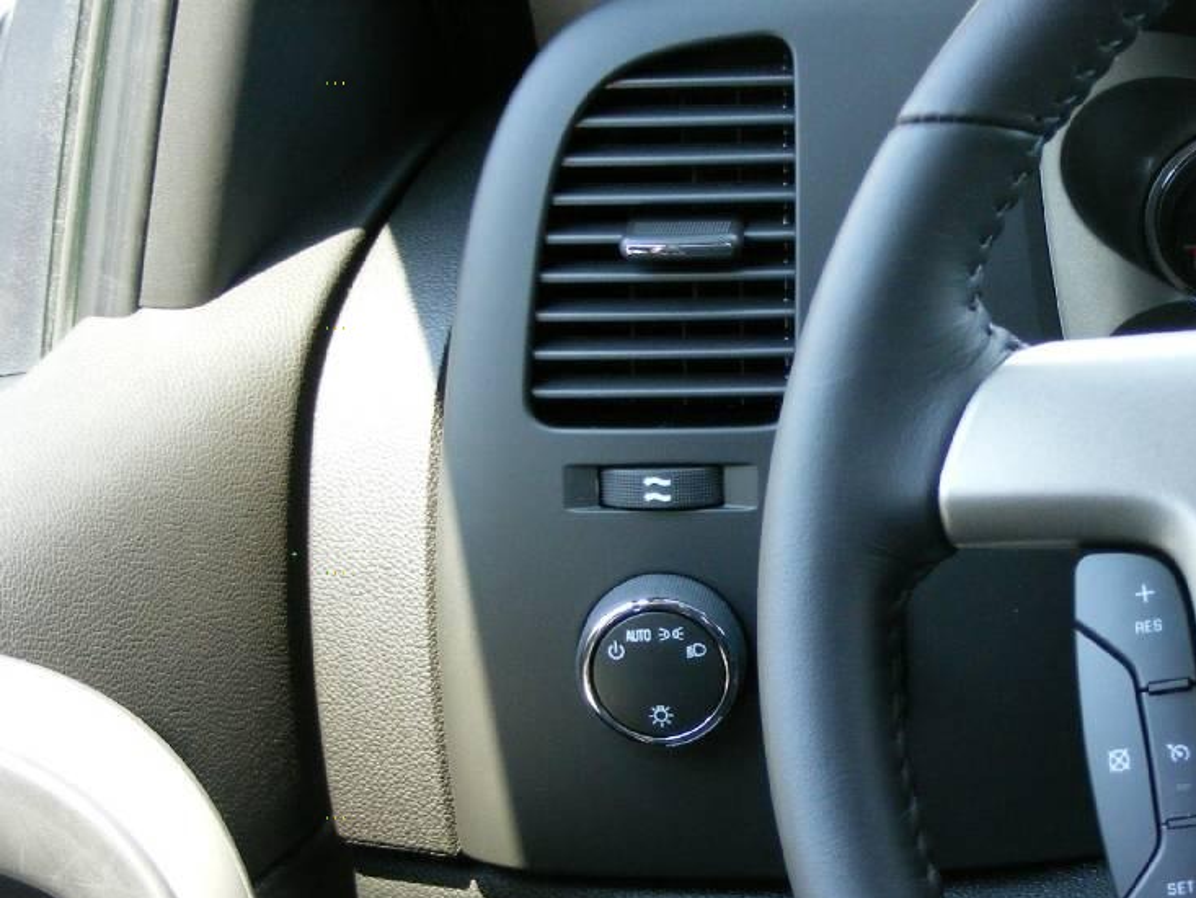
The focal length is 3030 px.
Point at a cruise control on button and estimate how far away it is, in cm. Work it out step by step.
Location: (1118, 763)
Endpoints: (1082, 632), (1128, 890)
Size in the image = √((1128 − 1082)² + (890 − 632)²) = 262 px
Actual size ≈ 4.2 cm
Depth = focal length × actual size ÷ size in the image = 3030 × 4.2 ÷ 262 = 48.6 cm
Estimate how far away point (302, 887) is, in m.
0.616
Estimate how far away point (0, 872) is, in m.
0.571
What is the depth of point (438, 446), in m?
0.591
